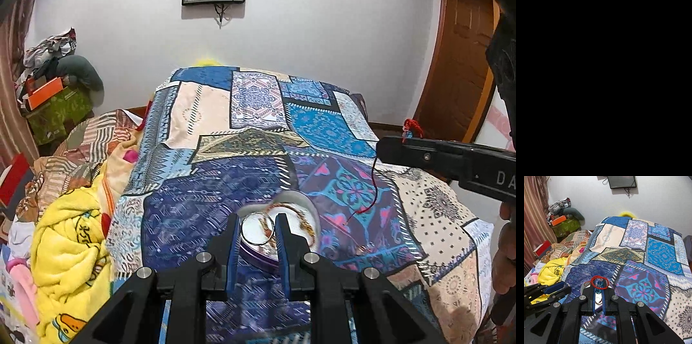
- viewer distance to the point at column 636, row 277 (inches): 10.4
- the point at column 636, row 277 / the point at column 618, row 202 distance (inches): 50.4
- camera depth of the point at column 630, row 206 (inches): 42.3
- more remote of the point at column 611, row 293 and the point at column 573, row 209: point at column 573, row 209
- camera proximity the point at column 597, row 244 vs the point at column 618, row 202: point at column 597, row 244
- camera range to the point at column 638, row 297 (inches): 8.6
